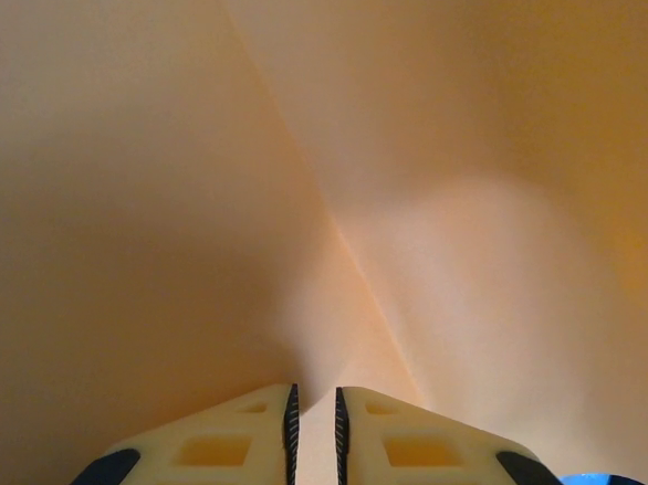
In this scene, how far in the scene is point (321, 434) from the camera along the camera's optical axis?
0.337 feet

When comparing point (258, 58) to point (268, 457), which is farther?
point (258, 58)

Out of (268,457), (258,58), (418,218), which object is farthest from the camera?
(418,218)

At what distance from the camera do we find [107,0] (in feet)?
0.222

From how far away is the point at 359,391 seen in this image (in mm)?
86

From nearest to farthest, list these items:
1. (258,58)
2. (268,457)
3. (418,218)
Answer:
(268,457) < (258,58) < (418,218)

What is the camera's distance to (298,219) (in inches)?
3.78

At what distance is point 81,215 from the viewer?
0.219ft

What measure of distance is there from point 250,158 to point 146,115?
0.021 meters

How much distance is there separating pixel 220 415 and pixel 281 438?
12mm

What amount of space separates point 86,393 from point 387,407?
5.2cm

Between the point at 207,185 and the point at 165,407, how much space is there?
1.63 inches

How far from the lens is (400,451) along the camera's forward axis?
0.236 feet

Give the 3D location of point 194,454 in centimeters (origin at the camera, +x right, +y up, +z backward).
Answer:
(-2.1, -3.4, -6.9)

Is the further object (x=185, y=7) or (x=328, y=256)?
(x=328, y=256)

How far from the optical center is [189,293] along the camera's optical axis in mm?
80

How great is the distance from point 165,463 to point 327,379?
1.92 inches

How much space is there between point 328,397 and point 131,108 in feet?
0.247

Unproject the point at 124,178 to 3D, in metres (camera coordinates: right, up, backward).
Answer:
(-0.033, 0.011, -0.071)

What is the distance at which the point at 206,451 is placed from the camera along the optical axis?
0.071 meters

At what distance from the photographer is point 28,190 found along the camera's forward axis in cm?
6.2

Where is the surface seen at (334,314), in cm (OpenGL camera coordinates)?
(0.2, -1.7, -10.5)

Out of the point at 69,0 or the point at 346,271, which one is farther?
the point at 346,271
